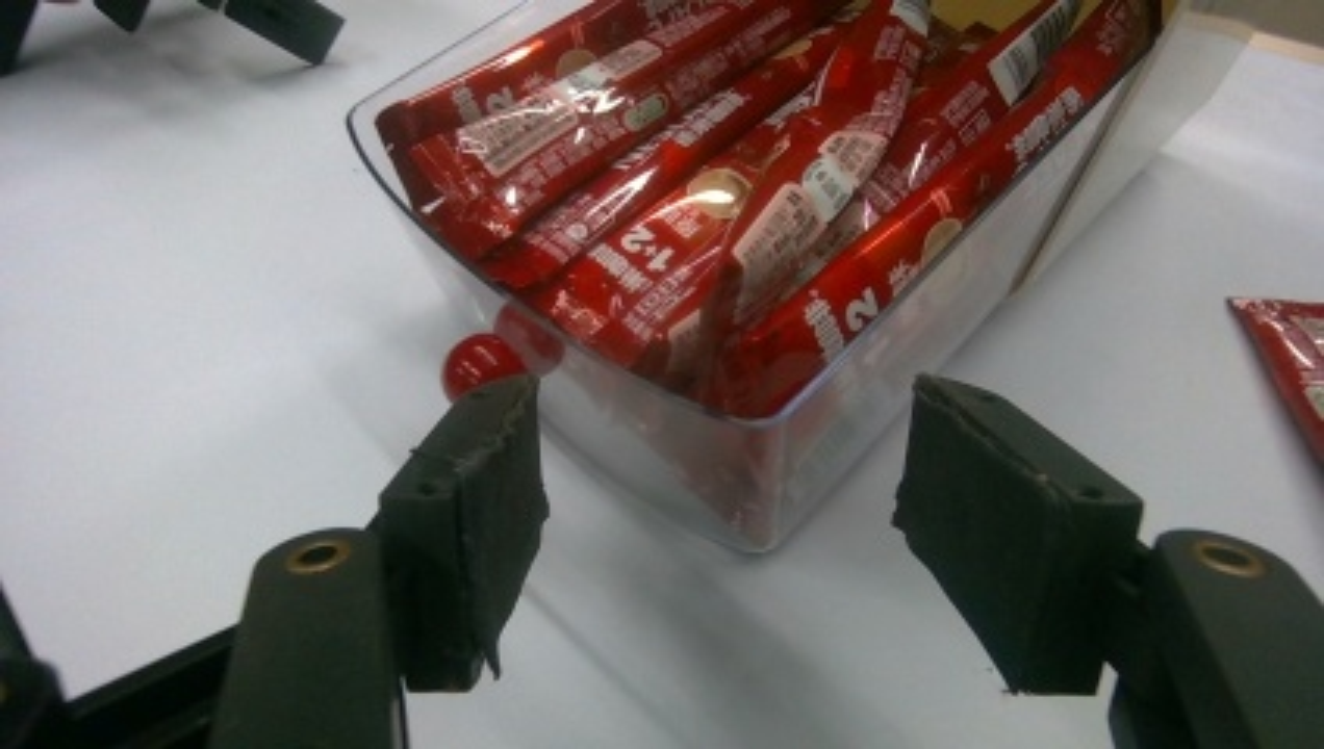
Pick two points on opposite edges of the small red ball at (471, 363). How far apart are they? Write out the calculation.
Real size ≈ 1.4 cm
Endpoints: (442, 375), (509, 350)
Size in the image = √((509 − 442)² + (375 − 350)²) = 72 px
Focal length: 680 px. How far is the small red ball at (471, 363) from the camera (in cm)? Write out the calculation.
Depth = focal length × real size / size in the image = 680 × 1.4 / 72 = 13.2 cm
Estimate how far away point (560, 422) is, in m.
0.158
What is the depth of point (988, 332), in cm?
19.4
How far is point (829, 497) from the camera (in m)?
0.157
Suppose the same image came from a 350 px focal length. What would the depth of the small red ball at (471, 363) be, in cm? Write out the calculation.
Depth = focal length × real size / size in the image = 350 × 1.4 / 72 = 6.8 cm
